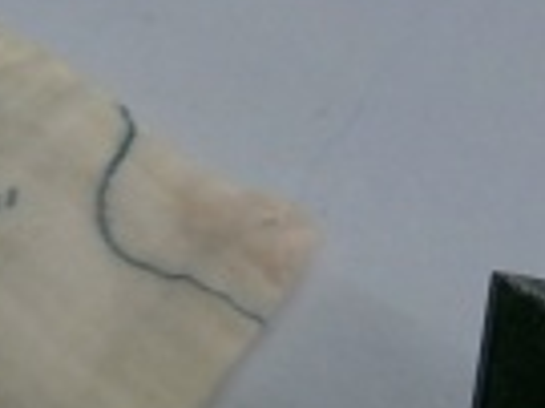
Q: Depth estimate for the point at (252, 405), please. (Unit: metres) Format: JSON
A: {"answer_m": 0.132}
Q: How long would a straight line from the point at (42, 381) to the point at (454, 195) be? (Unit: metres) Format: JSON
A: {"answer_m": 0.077}
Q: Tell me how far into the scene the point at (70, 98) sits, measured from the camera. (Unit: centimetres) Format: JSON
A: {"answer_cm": 16.0}
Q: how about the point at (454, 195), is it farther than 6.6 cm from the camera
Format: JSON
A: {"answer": true}
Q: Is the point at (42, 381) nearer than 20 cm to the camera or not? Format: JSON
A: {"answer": true}
